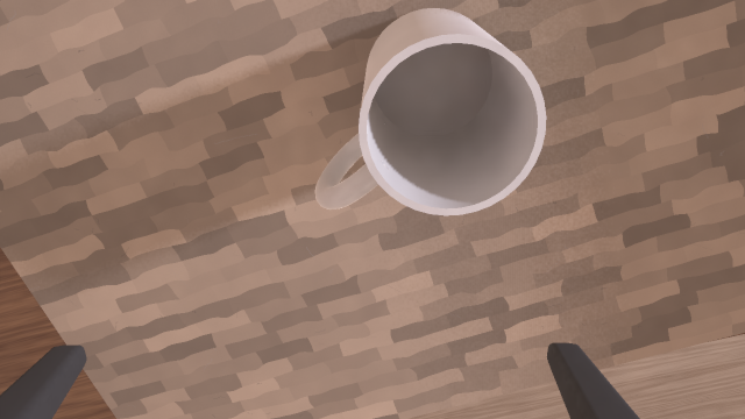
Along the gripper's own axes, pixel [541, 43] is offset from the fingertips by 0.099 m right, 0.024 m up and 0.212 m forward.
The along-axis distance from the fingertips to the mug at [440, 119] works out to 0.208 m.
With the gripper as reference, the mug at [440, 119] sits to the right.
The horizontal offset in the image from the tool tip to pixel [431, 296] is 0.049 m right.
In the gripper's forward direction, the gap from the tips to pixel [241, 312] measures 0.212 m.
To center on pixel [241, 312], the arm must translate left.
